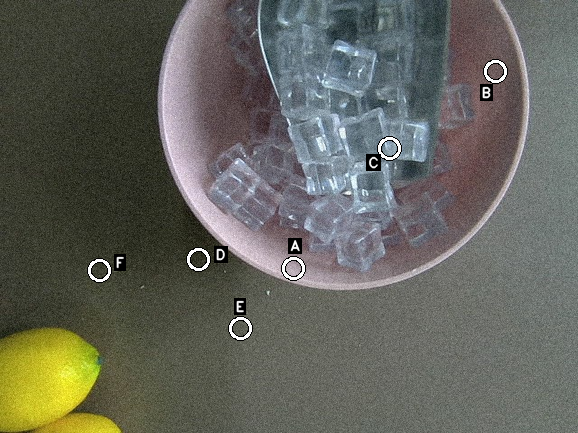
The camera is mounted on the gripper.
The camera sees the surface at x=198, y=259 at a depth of 0.331 m.
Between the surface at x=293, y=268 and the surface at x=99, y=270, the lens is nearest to the surface at x=293, y=268.
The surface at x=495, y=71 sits 0.245 m from the camera.
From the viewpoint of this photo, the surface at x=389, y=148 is 0.234 m away.
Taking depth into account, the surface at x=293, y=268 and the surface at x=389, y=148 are 0.089 m apart.
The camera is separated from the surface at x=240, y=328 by 0.335 m.
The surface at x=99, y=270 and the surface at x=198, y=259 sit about 0.079 m from each other.
